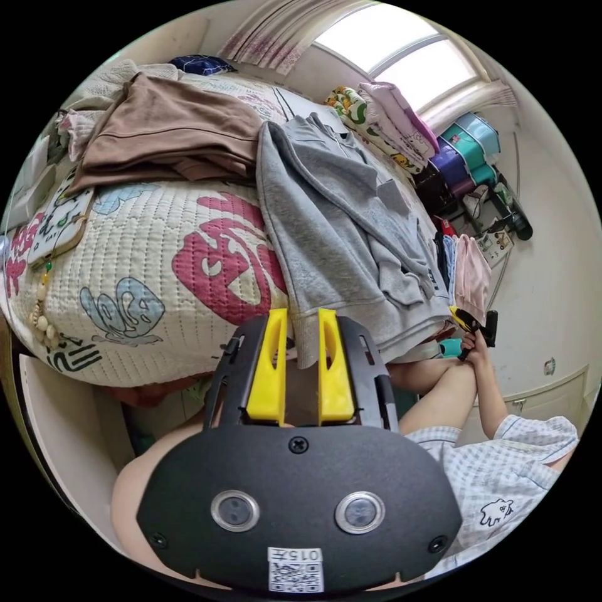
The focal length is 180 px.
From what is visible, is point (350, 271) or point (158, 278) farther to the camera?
point (350, 271)

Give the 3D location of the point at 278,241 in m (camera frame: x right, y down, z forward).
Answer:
(-0.032, -0.084, 0.217)

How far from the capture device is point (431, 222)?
125.4cm

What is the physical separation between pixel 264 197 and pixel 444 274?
0.947 meters

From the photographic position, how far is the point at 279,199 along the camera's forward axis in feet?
0.746

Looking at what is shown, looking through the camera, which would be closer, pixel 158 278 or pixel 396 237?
pixel 158 278

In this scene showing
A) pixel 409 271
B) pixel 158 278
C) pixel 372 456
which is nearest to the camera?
pixel 372 456

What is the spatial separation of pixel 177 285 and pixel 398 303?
0.392 metres

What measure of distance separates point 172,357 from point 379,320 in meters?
0.359

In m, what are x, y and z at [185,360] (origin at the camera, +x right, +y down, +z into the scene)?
(-0.200, 0.091, 0.253)

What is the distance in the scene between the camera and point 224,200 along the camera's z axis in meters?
0.213

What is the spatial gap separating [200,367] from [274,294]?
8.60 inches

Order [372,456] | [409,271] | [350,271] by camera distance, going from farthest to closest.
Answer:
[409,271]
[350,271]
[372,456]

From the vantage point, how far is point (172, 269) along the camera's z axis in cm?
14.9

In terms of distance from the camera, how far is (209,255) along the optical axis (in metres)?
0.175

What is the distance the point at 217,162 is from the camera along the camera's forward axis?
0.201 meters

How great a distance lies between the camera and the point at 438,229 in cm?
186.8

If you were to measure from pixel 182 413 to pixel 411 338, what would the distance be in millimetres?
828

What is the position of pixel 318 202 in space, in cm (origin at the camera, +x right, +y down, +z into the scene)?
(3.0, -20.3, 30.8)

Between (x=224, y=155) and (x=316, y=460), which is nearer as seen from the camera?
(x=316, y=460)

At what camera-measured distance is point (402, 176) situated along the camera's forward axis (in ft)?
4.216

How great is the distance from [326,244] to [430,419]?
1.972 ft

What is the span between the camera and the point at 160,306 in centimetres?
14.1
